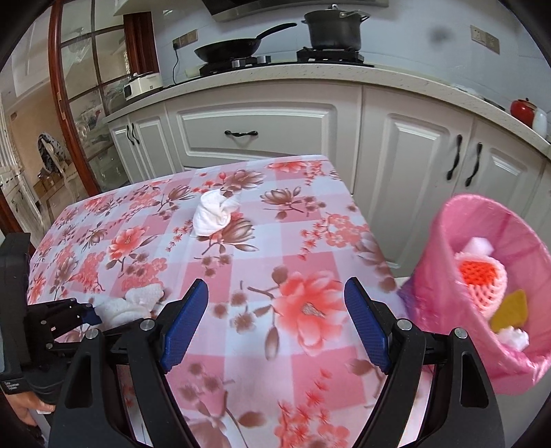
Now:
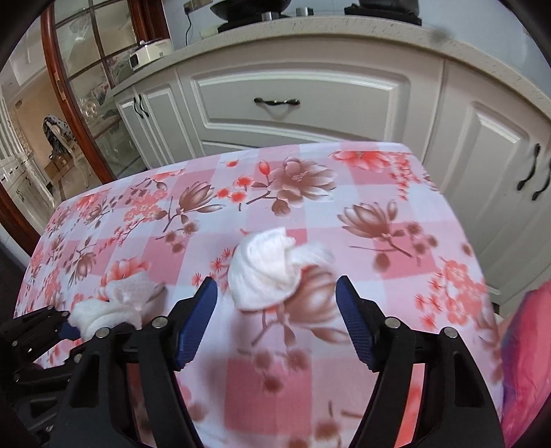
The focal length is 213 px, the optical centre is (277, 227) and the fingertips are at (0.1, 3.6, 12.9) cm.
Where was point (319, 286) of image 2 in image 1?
[242, 227]
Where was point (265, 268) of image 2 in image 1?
[209, 206]
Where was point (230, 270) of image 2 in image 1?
[194, 215]
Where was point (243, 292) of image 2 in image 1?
[199, 223]
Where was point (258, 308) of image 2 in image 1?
[207, 235]
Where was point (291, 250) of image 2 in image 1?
[223, 201]
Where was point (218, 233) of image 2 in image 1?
[191, 208]
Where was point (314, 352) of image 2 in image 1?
[234, 255]
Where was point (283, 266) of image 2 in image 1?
[218, 207]
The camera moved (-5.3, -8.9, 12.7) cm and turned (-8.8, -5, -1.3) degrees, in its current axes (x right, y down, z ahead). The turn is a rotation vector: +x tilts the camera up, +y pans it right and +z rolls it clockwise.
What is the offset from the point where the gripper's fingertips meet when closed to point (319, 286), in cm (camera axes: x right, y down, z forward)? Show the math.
Match in image 1: (242, 227)
Lens distortion: small
With the camera's turn undone = (242, 227) rotated by (8.8, 5, 1.3) degrees = (261, 194)
Shift in y = 194 − 286 = -92 px
Pixels from centre = 194 − 227 = -33 px
Depth = (focal length × move down − pixels from centre × move ahead) ÷ shift = (213 × (-8.9) − (-33) × 12.7) ÷ (-92) = (-1895.7 − (-419.1)) ÷ (-92) = -1476.6 ÷ (-92) = 16.1 cm
Right of the camera ≈ 3.4 cm
Down from the camera ≈ 4.7 cm
Offset = (right, down, depth) − fingertips = (3.4, 4.7, 16.1) − (0.1, 3.6, 12.9) = (3.3, 1.1, 3.2) cm
Would closing now pinch that exact spot? no
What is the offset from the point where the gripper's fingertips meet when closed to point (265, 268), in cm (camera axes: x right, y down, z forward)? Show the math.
Match in image 1: (209, 206)
Lens distortion: small
With the camera's turn undone = (209, 206) rotated by (8.8, 5, 1.3) degrees = (228, 172)
Shift in y = 172 − 268 = -96 px
Pixels from centre = 172 − 227 = -55 px
Depth = (focal length × move down − pixels from centre × move ahead) ÷ shift = (213 × (-8.9) − (-55) × 12.7) ÷ (-96) = (-1895.7 − (-698.5)) ÷ (-96) = -1197.2 ÷ (-96) = 12.5 cm
Right of the camera = (x − centre x) × depth ÷ focal length = (265 − 277) × 12.5 ÷ 213 = -0.7 cm
Down from the camera = (y − centre y) × depth ÷ focal length = (268 − 227) × 12.5 ÷ 213 = 2.4 cm
Offset = (right, down, depth) − fingertips = (-0.7, 2.4, 12.5) − (0.1, 3.6, 12.9) = (-0.8, -1.2, -0.4) cm
Would closing now pinch that exact spot? maybe
